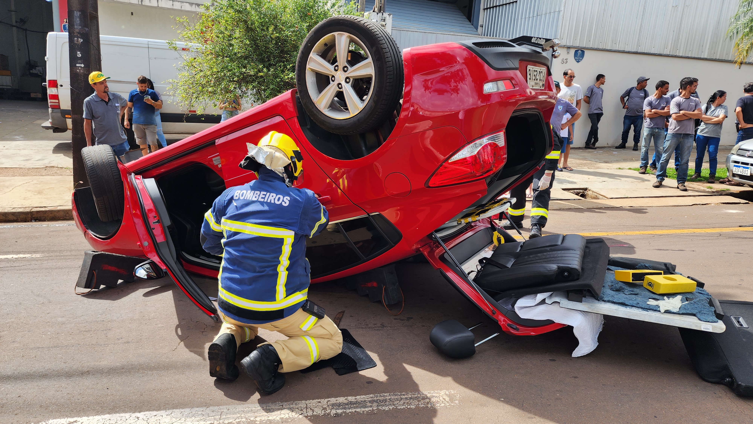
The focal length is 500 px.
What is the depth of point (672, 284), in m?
3.010
